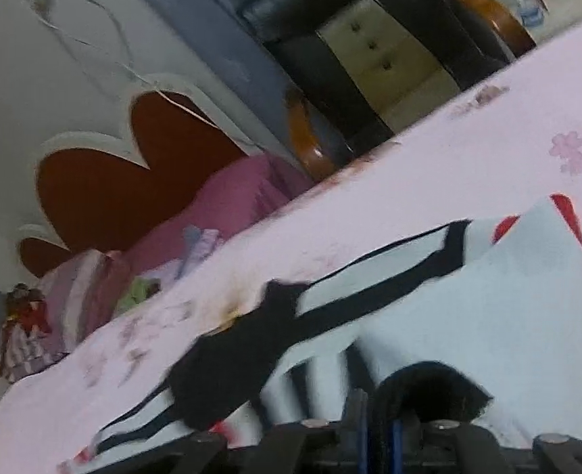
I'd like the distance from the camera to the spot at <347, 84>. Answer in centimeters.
126.0 cm.
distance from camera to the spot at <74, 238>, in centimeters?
207.7 cm.
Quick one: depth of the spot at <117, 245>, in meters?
2.041 m.
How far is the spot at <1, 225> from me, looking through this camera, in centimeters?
217.2 cm.
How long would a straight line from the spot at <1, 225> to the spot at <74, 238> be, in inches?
19.1 in.
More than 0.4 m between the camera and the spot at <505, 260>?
No.
